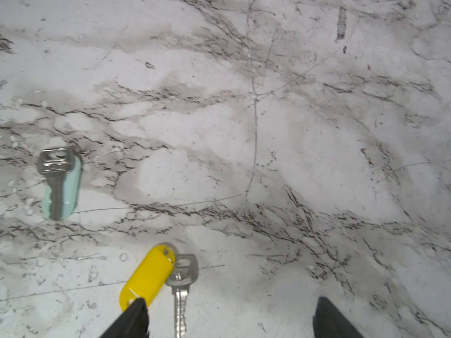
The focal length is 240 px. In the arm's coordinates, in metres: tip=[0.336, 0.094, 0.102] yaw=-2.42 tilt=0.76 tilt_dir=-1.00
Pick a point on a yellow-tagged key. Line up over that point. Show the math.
Yellow-tagged key: at (149, 277)
Going straight down, the gripper lands at: (215, 282)
Gap right in the image ≈ -0.048 m
Gap up in the image ≈ 0.005 m
Image right, in the arm's axes = (cos(yaw), sin(yaw)) = (cos(-2.42), sin(-2.42)) = (-0.751, -0.661)
Image up, in the arm's axes = (-sin(yaw), cos(yaw)) = (0.661, -0.751)
Move = gap right * image right + gap up * image up = -0.048 * (-0.751, -0.661) + 0.005 * (0.661, -0.751) = (0.039, 0.028) m
Target = tip + move = (0.336, 0.094) + (0.039, 0.028) = (0.375, 0.122) m
Length of the move = sqrt(0.039^2 + 0.028^2) = 0.048 m
Lined up before the move (within 0.02 m)? 0.048 >= 0.02, so no
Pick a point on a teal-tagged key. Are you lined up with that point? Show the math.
Teal-tagged key: at (59, 182)
Going straight down, the gripper lands at: (215, 282)
Gap right in the image ≈ -0.119 m
Gap up in the image ≈ 0.069 m
Image right, in the arm's axes = (cos(yaw), sin(yaw)) = (cos(-2.42), sin(-2.42)) = (-0.751, -0.661)
Image up, in the arm's axes = (-sin(yaw), cos(yaw)) = (0.661, -0.751)
Move = gap right * image right + gap up * image up = -0.119 * (-0.751, -0.661) + 0.069 * (0.661, -0.751) = (0.135, 0.027) m
Target = tip + move = (0.336, 0.094) + (0.135, 0.027) = (0.471, 0.121) m
Length of the move = sqrt(0.135^2 + 0.027^2) = 0.138 m
Lined up (within 0.02 m)? 0.138 >= 0.02, so no
